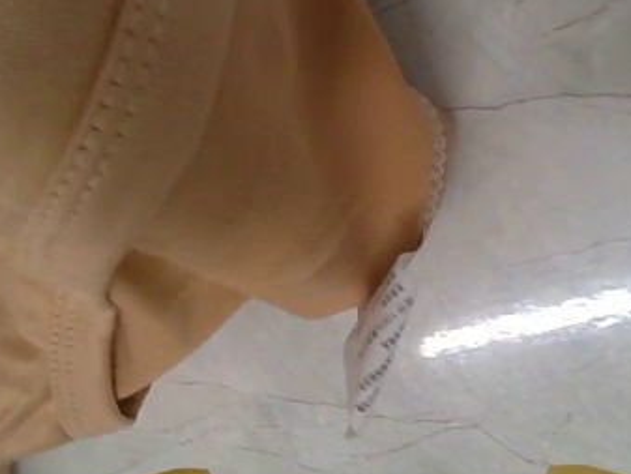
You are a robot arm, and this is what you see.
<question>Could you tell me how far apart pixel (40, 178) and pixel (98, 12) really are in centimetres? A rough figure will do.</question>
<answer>2 cm</answer>
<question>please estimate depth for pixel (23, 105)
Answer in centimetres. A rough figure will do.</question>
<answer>8 cm</answer>
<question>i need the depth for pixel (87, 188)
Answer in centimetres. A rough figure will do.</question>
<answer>9 cm</answer>
